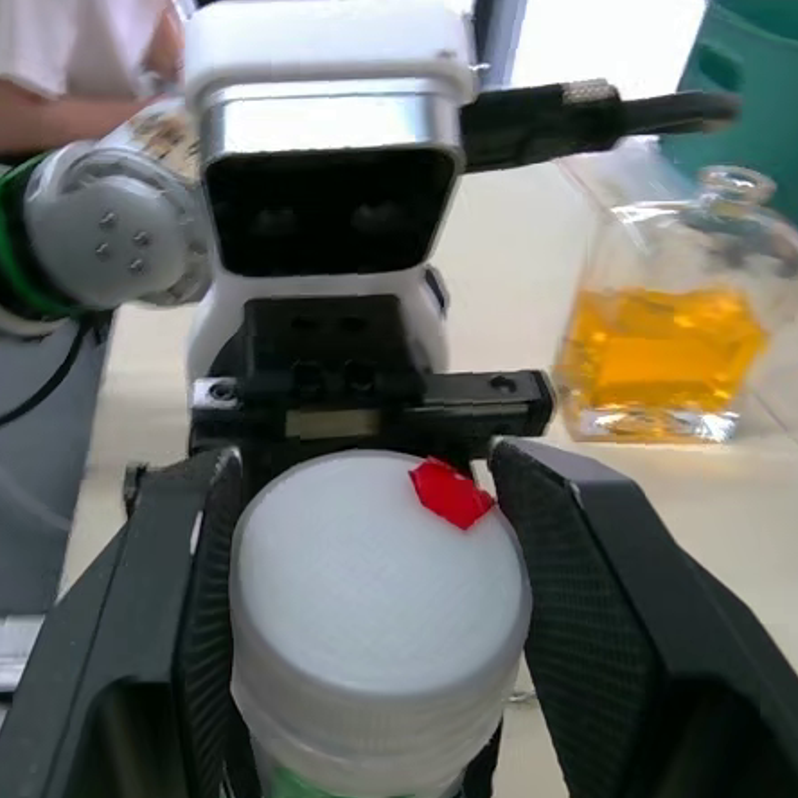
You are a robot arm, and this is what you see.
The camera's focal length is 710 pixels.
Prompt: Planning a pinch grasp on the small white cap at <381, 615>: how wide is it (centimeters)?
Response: 3.4 centimeters

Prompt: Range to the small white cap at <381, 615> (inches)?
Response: 3.1 inches

